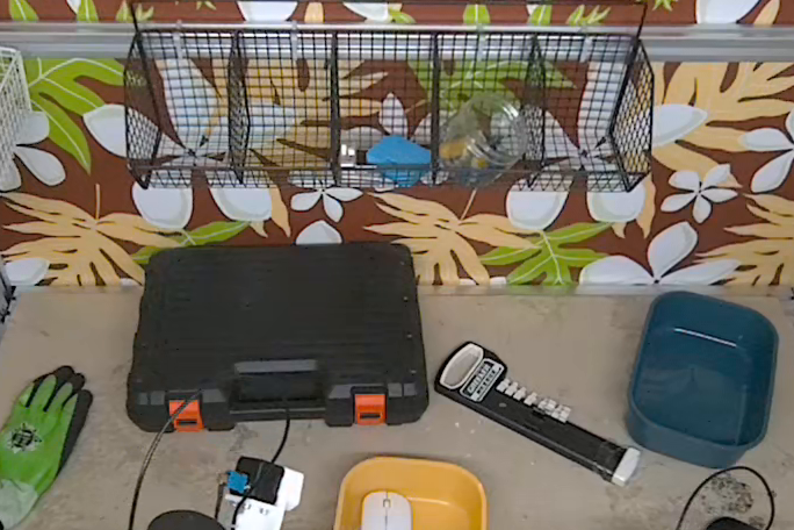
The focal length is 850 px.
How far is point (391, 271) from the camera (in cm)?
117.0
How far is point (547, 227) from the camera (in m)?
1.182
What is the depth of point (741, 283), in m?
1.265
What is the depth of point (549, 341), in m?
1.174
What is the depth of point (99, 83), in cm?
100.2
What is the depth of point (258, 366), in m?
1.047
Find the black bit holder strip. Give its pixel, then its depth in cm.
(471, 371), 112.0 cm
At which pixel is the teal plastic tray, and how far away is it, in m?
(706, 364), 1.167 m
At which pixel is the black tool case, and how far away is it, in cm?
(236, 334), 110.2 cm
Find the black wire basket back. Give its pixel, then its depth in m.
(446, 97), 0.983 m
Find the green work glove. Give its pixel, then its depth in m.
(37, 435), 1.049 m
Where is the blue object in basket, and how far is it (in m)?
(398, 160), 0.950 m
